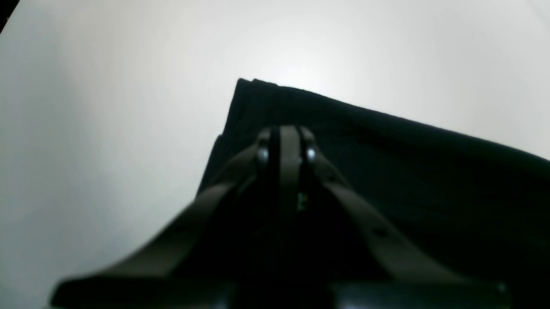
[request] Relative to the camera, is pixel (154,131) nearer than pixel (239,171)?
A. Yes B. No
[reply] B
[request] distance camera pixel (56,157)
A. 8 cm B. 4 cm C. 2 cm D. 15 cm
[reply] D
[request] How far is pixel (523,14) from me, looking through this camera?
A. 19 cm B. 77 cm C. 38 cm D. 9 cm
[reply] A
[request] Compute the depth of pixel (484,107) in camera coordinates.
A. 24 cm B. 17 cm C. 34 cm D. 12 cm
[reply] B
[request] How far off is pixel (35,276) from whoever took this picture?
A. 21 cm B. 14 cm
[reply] B
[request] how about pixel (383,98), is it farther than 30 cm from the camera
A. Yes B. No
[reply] B
